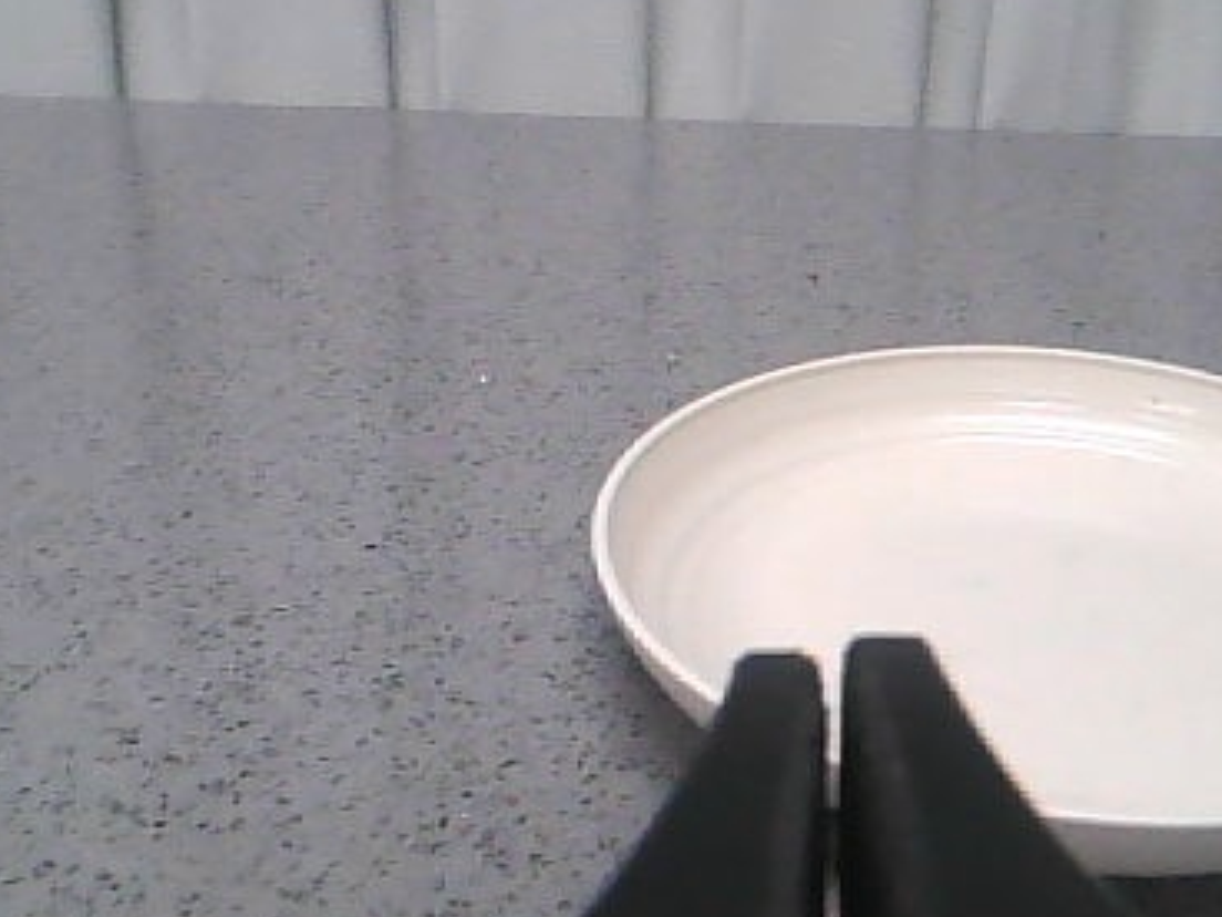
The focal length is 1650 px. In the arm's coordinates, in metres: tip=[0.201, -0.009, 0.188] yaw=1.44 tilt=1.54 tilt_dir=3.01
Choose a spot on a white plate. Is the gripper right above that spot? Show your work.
White plate: at (1077, 589)
Where the gripper would land: below the image
Gap right in the image: about 0.065 m
Gap up in the image: about 0.217 m
Image right, in the arm's axes = (cos(yaw), sin(yaw)) = (cos(1.44), sin(1.44)) = (0.130, 0.991)
Image up, in the arm's axes = (-sin(yaw), cos(yaw)) = (-0.991, 0.130)
Move = gap right * image right + gap up * image up = 0.065 * (0.130, 0.991) + 0.217 * (-0.991, 0.130) = (-0.207, 0.093) m
Goal = tip + move = (0.201, -0.009) + (-0.207, 0.093) = (-0.006, 0.084) m
Distance to move = sqrt((-0.207)^2 + 0.093^2) = 0.227 m
Lined up (within 0.02 m)? 0.227 >= 0.02, so no
